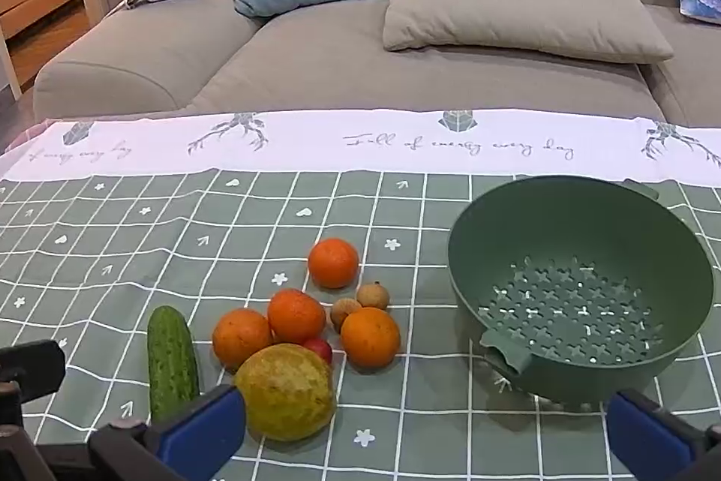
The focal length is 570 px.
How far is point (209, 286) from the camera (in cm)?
47.0
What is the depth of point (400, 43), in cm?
81.3
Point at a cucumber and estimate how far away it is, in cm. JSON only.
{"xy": [167, 336], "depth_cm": 38.5}
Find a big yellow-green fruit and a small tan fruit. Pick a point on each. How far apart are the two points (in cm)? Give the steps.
Big yellow-green fruit: pixel (284, 383), depth: about 32.9 cm
Small tan fruit: pixel (371, 296), depth: about 43.4 cm
Offset across the image: about 6.4 cm
Depth offset = 43.4 - 32.9 = 10.5 cm
Straight-line distance = sqrt(offset across the image^2 + depth offset^2) = sqrt(6.4^2 + 10.5^2) = 12.3 cm
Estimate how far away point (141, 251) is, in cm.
50.0
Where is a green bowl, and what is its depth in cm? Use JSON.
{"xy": [584, 285], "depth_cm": 46.5}
